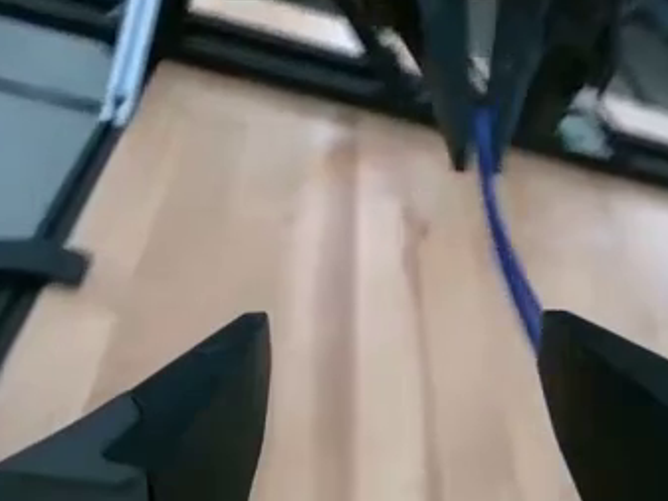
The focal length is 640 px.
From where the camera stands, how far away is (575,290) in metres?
0.48

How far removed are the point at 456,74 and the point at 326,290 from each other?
0.28 meters

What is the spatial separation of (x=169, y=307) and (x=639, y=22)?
13.191 ft

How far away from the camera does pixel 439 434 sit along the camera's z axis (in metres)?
0.36

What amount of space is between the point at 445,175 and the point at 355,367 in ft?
0.76

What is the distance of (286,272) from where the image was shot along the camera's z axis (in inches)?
16.52

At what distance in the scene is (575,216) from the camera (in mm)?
560

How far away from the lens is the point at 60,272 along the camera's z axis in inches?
14.33

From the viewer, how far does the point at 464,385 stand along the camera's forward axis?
392 millimetres

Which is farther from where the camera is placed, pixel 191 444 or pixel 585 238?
pixel 585 238

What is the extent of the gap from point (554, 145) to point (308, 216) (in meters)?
0.28

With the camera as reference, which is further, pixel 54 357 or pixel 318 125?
pixel 318 125

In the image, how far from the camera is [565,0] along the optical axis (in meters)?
0.17

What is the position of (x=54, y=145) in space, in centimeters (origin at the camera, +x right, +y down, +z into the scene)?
(-71.4, -26.9, 163.4)

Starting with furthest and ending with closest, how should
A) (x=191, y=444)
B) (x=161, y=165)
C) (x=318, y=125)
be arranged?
(x=318, y=125) → (x=161, y=165) → (x=191, y=444)

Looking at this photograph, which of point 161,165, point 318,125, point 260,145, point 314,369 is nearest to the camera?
point 314,369

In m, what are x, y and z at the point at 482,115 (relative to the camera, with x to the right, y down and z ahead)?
(0.035, -0.031, 0.148)

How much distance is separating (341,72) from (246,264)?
0.26m

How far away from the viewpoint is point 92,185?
0.43 m

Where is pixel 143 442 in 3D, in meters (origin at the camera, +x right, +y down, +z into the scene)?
(-0.019, 0.019, 0.063)

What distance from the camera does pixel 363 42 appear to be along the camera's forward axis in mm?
538

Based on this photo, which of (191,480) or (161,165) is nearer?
(191,480)

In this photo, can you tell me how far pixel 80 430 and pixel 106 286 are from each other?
12.84 inches
